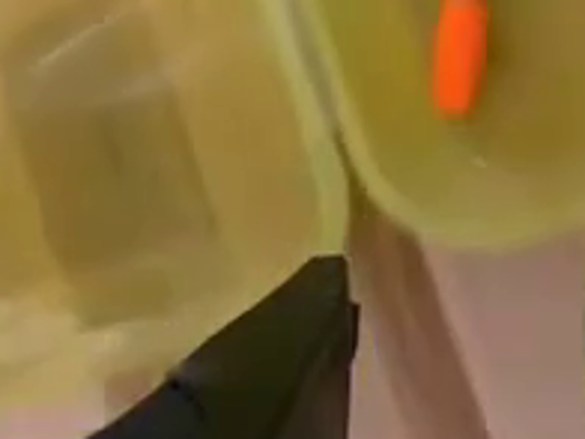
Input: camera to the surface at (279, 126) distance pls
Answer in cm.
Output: 22.5
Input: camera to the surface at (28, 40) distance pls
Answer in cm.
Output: 24.6
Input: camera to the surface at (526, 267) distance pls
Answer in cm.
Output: 20.8
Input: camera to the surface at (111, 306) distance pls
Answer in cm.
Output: 24.3
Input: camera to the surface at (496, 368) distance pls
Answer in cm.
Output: 21.2
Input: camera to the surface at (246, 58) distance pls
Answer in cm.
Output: 22.7
